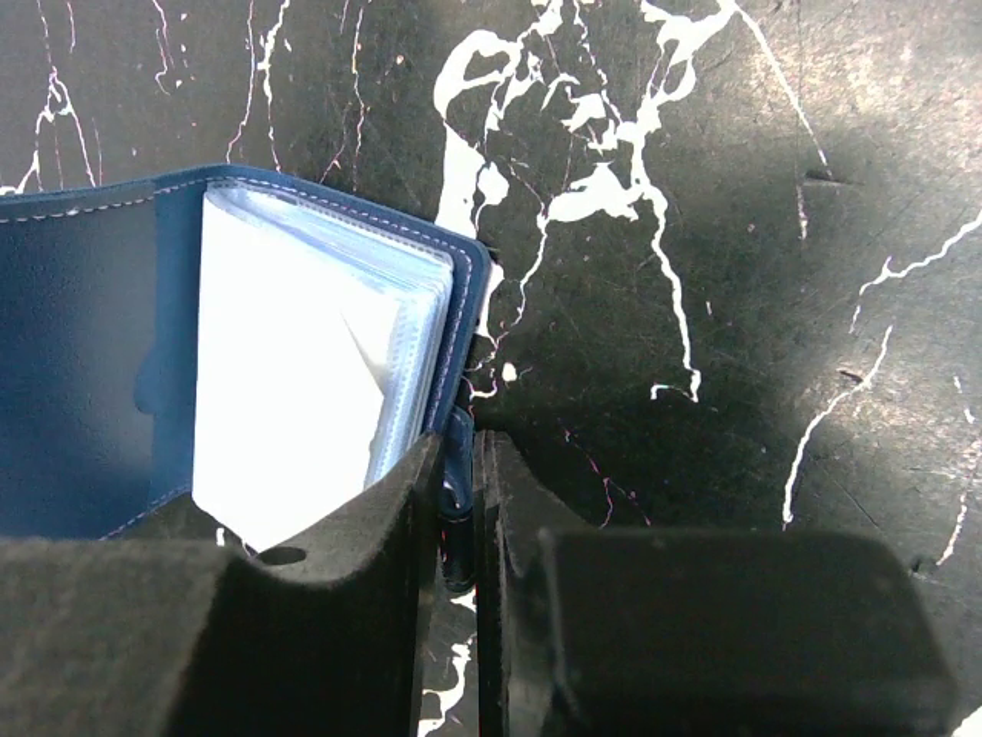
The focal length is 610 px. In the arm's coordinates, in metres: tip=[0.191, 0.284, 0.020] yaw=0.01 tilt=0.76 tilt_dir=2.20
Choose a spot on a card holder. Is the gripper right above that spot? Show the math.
Card holder: at (100, 264)
Spot straight below the gripper: (461, 441)
Offset right in the picture ~ -0.061 m
Offset up in the picture ~ 0.045 m
Picture right, in the arm's axes = (cos(yaw), sin(yaw)) = (cos(0.01), sin(0.01)) = (1.000, 0.010)
Picture up, in the arm's axes = (-sin(yaw), cos(yaw)) = (-0.010, 1.000)
Move = offset right * picture right + offset up * picture up = -0.061 * (1.000, 0.010) + 0.045 * (-0.010, 1.000) = (-0.061, 0.044) m
New position = tip + move = (0.191, 0.284) + (-0.061, 0.044) = (0.130, 0.328) m
Length of the move = sqrt((-0.061)**2 + 0.044**2) = 0.075 m
Lined up (within 0.02 m)? 0.075 >= 0.02, so no
